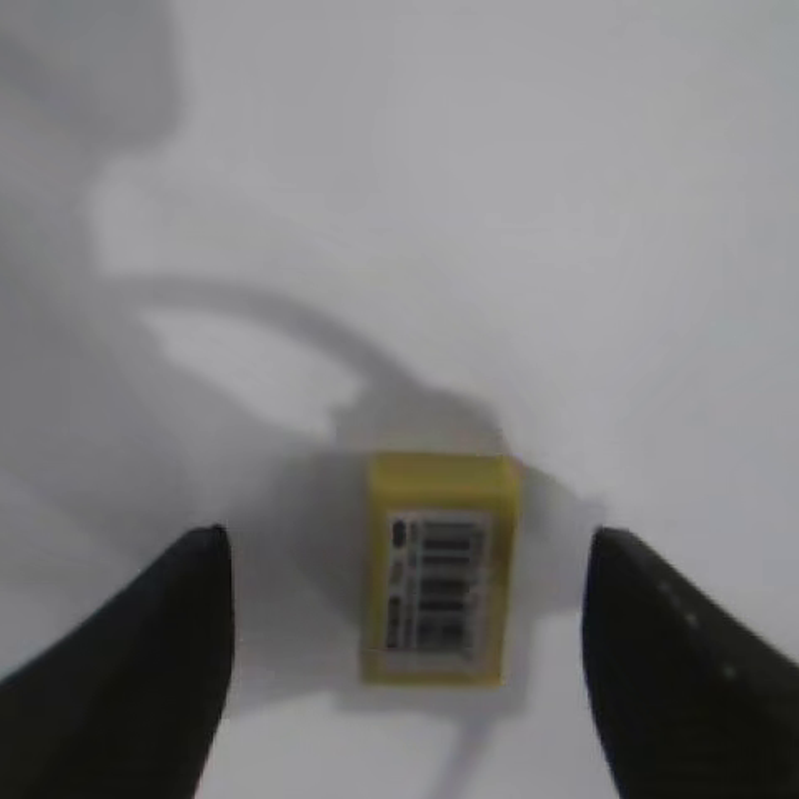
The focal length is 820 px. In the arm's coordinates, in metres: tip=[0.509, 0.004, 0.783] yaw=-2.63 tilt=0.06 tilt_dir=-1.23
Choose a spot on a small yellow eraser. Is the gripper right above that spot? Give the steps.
Small yellow eraser: pixel (438, 571)
Going straight down, the gripper lands at: (408, 609)
Offset right in the picture ≈ 0.004 m
Offset up in the picture ≈ 0.006 m
Picture right, in the arm's axes = (cos(yaw), sin(yaw)) = (cos(-2.63), sin(-2.63)) = (-0.872, -0.490)
Picture up, in the arm's axes = (-sin(yaw), cos(yaw)) = (0.490, -0.872)
Move = offset right × picture right + offset up × picture up = 0.004 × (-0.872, -0.490) + 0.006 × (0.490, -0.872) = (-0.001, -0.007) m
New position = tip + move = (0.509, 0.004) + (-0.001, -0.007) = (0.508, -0.003) m
Length of the move = √((-0.001)² + (-0.007)²) = 0.007 m
Lined up (within 0.02 m)? 0.007 < 0.02, so yes
